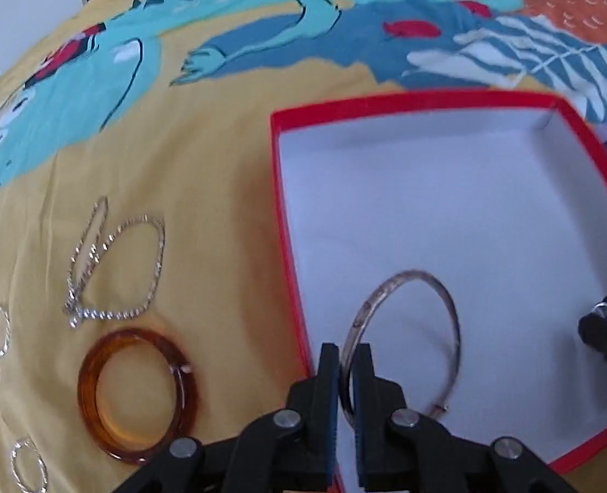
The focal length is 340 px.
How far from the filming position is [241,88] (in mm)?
246

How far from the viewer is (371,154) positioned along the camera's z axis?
0.640ft

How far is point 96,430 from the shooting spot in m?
0.14

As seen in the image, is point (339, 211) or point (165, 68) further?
point (165, 68)

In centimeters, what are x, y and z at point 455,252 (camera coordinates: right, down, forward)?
(7.9, 0.3, 16.2)

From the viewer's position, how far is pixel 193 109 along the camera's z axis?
0.24 meters

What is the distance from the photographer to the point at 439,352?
14.0 cm

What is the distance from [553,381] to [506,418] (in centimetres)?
3.4

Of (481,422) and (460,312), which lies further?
(460,312)

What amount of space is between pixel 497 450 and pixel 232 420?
117 mm

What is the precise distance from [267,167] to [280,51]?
151 mm

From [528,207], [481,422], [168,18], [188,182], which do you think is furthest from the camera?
[168,18]

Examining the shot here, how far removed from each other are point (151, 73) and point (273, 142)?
236 millimetres

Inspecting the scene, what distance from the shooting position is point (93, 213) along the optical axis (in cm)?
20.6

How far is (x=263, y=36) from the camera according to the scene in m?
0.29

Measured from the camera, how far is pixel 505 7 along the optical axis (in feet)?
1.08

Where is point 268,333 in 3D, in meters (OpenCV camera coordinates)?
(-0.017, 0.041, 0.153)
